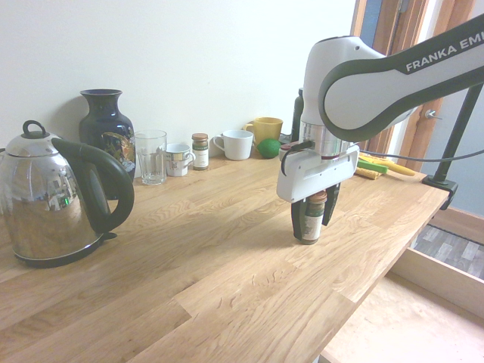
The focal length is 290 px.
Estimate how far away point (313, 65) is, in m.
0.46
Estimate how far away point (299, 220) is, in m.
0.55
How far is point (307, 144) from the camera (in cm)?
49.4
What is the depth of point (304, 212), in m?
0.54
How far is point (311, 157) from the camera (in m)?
0.49
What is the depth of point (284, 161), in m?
0.47
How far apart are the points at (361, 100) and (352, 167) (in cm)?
26.9
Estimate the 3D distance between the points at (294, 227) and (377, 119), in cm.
28.6
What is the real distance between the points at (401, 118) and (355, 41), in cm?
13.4
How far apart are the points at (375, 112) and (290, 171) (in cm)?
17.1
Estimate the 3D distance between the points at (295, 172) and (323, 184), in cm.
9.0
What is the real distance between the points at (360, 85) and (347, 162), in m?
0.25
